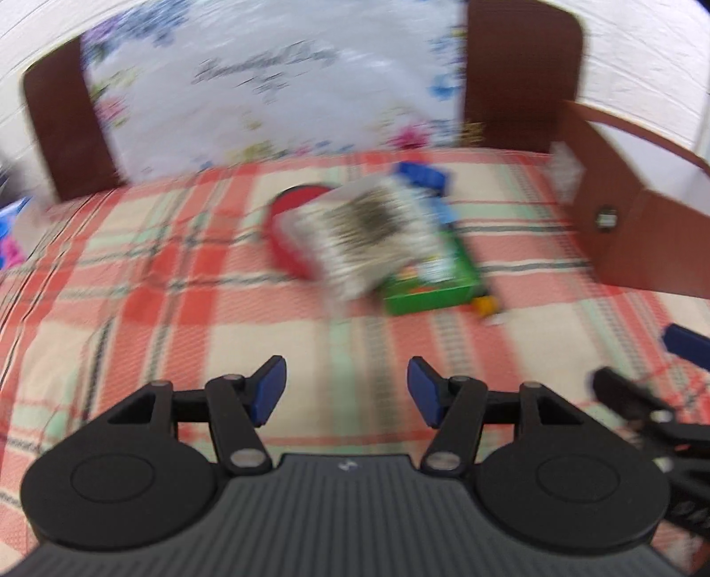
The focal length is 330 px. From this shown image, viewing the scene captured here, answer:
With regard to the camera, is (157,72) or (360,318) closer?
(360,318)

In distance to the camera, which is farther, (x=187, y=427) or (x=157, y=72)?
(x=157, y=72)

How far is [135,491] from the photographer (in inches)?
1.70

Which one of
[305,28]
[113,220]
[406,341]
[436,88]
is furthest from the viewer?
[436,88]

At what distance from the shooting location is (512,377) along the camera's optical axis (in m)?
0.168

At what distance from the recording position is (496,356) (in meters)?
0.178

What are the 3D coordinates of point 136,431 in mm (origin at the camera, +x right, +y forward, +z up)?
(-49, 60, -34)

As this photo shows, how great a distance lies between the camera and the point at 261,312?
20.8cm

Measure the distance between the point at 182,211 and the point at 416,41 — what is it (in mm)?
313

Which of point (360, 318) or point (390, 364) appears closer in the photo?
point (390, 364)

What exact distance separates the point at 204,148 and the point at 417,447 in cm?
39.2

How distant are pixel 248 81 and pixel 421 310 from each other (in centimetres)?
30.9

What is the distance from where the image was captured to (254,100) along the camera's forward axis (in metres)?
0.327

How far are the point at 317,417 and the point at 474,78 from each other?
39.6 centimetres

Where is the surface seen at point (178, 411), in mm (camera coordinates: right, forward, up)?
(-49, 84, -38)

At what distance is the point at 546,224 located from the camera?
268mm

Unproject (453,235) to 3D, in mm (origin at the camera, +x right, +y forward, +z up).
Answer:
(80, 234, 36)

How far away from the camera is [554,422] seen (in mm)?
73

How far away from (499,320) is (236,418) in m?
0.177

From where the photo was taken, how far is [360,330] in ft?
0.642

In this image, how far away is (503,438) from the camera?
14.0cm

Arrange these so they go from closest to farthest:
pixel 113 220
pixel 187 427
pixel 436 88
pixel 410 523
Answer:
pixel 410 523 < pixel 187 427 < pixel 113 220 < pixel 436 88

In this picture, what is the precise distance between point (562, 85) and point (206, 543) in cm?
52.8
